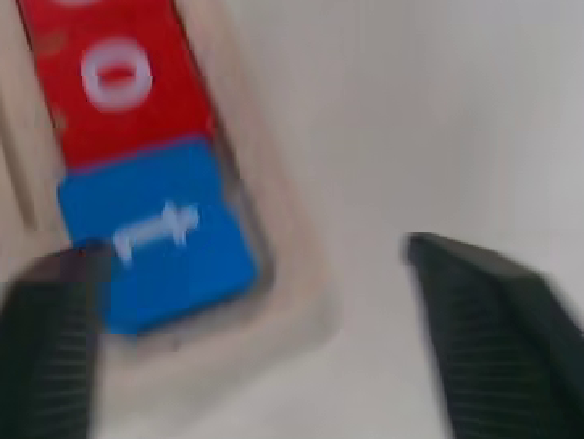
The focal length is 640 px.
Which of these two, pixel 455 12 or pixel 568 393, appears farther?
pixel 455 12

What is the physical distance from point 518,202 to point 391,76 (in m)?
0.040

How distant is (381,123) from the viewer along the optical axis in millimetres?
144

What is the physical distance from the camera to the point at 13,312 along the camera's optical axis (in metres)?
0.071

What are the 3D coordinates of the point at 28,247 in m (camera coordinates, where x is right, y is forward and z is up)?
(-0.048, 0.113, -0.005)

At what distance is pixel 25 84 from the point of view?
12.2cm

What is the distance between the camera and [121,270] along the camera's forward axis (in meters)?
0.110

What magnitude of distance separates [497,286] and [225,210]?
5.3 cm

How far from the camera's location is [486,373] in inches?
3.13

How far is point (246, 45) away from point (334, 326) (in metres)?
0.065

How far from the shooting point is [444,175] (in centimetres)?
14.3

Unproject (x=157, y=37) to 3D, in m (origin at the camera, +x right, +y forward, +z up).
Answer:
(-0.027, 0.126, 0.037)

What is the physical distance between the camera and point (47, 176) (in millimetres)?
118

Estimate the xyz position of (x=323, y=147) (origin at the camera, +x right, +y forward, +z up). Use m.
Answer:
(0.007, 0.141, 0.016)

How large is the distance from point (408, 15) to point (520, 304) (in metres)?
0.097

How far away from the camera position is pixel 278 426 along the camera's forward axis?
0.403ft

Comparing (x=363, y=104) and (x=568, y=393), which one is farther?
(x=363, y=104)

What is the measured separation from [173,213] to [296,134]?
0.129 feet

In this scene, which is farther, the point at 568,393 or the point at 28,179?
the point at 28,179

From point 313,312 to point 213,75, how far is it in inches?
2.03

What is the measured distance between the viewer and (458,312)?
87 mm
